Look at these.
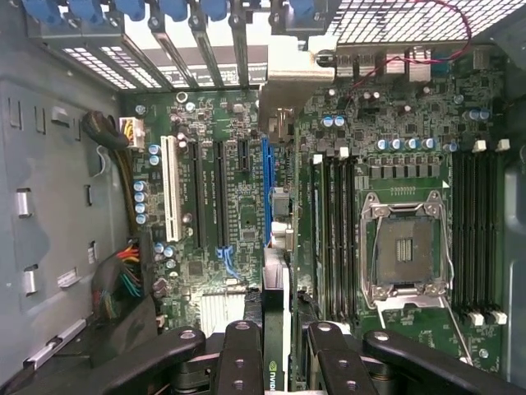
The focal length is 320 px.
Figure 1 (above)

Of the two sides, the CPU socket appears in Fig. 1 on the right.
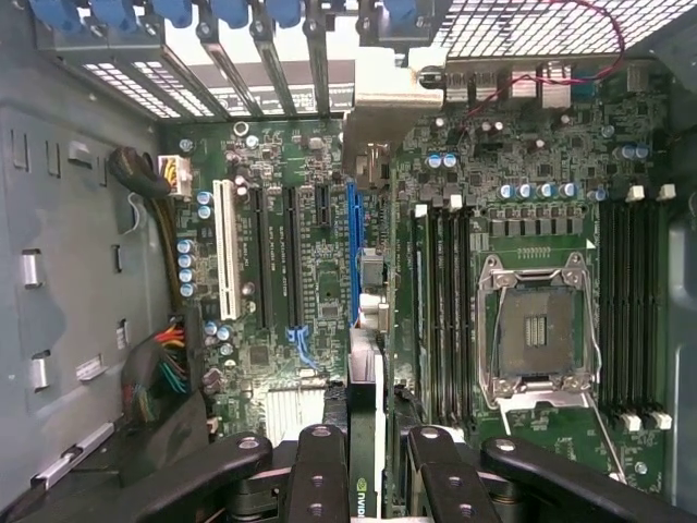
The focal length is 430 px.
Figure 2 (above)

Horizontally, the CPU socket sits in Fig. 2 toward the right.
